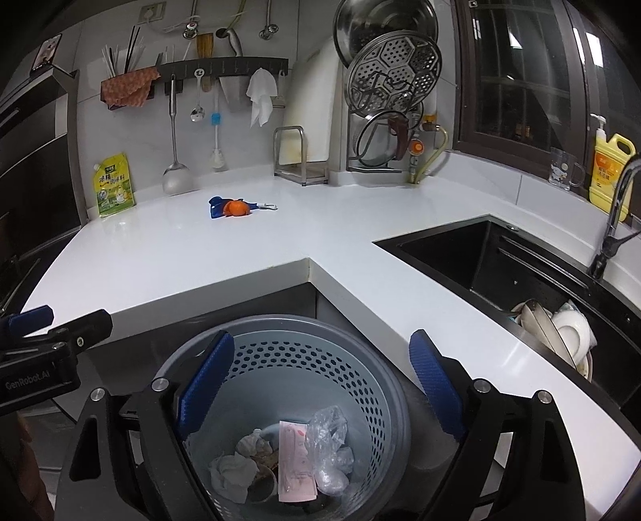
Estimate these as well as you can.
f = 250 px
Work out how far the grey perforated trash bin at <305, 353> is from the camera's viewpoint. Roughly is fine. Reply in plain English. -> In this image, the depth of the grey perforated trash bin at <305, 353> is roughly 31 cm.
Depth of the white counter at <341, 241> from the viewer? Roughly is fine. Reply in plain English. -> The depth at the white counter at <341, 241> is 34 cm.
Checking: how far is the small metal clip at <267, 206> from the pink paper slip at <295, 461>? Roughly is fine. Reply in plain English. -> The distance separating the small metal clip at <267, 206> and the pink paper slip at <295, 461> is roughly 45 cm.
Which is the closer of the two, the pink paper slip at <295, 461> or the small metal clip at <267, 206>? Reply in plain English. -> In this photo, of the pink paper slip at <295, 461> and the small metal clip at <267, 206>, the one closer to the camera is the pink paper slip.
Tell me how far into the scene the black sink at <501, 273> sits, measured from the camera. Roughly is fine. Reply in plain English. -> In camera coordinates, the black sink at <501, 273> has a depth of 49 cm.
I'm checking: the point at <461, 289> further than 46 cm from the camera? (yes/no) -> no
Depth to the point at <237, 189>, please. Roughly is fine. Reply in plain English. -> The point at <237, 189> lies at roughly 63 cm from the camera.
